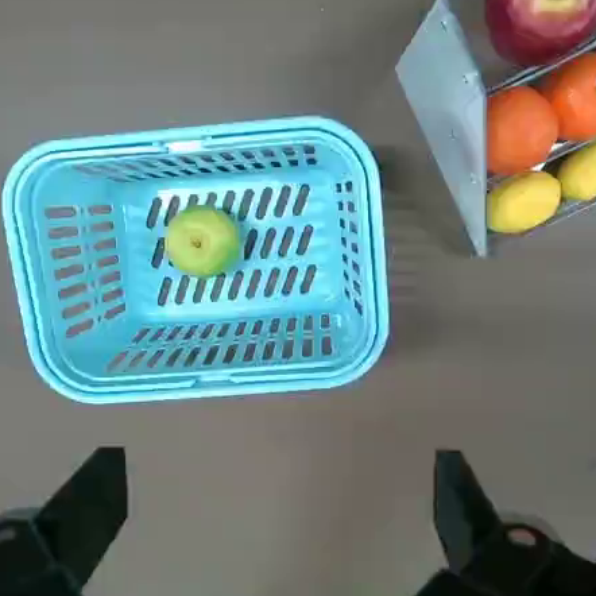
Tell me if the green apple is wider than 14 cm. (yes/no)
no

